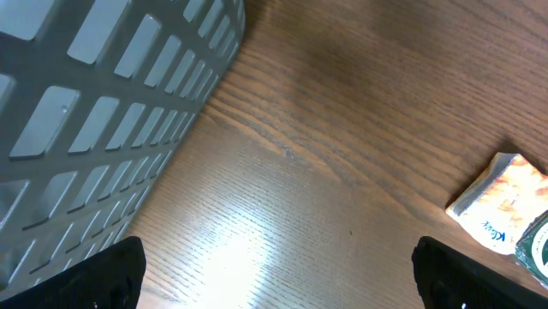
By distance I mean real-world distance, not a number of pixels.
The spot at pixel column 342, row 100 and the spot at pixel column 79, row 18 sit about 22.2 cm from each other.
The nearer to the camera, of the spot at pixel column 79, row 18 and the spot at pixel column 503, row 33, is the spot at pixel column 79, row 18.
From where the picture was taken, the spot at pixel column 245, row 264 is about 28.0 cm away.
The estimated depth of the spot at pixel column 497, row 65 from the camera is 25.7 cm.
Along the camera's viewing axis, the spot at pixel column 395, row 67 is 26.4 cm out.
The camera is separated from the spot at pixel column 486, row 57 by 25.7 cm.
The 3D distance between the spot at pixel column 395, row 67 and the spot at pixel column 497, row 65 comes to 9.3 cm.
